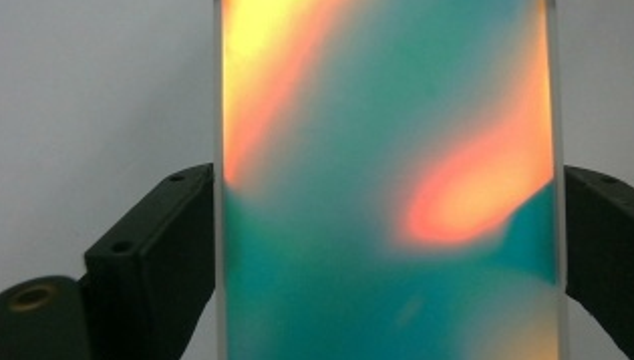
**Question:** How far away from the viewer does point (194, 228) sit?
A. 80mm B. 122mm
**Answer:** A.

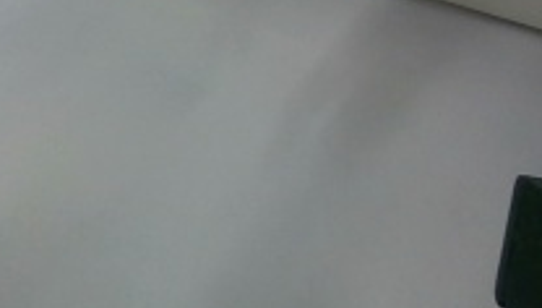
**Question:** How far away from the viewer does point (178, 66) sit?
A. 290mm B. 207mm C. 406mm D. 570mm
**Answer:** A.

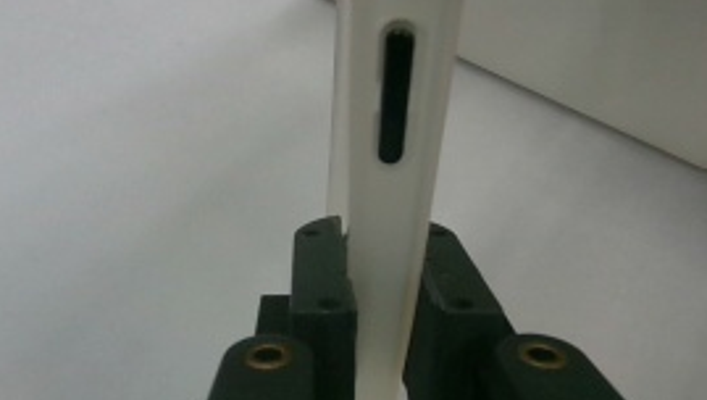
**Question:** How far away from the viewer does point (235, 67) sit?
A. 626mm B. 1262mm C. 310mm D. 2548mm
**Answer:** C.

